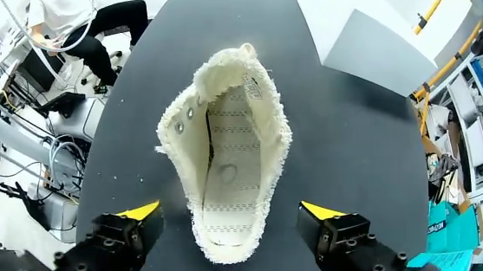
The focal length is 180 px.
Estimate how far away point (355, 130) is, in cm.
25.2
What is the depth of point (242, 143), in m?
0.22
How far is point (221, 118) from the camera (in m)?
0.24
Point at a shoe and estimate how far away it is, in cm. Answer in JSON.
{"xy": [226, 161], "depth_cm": 21.4}
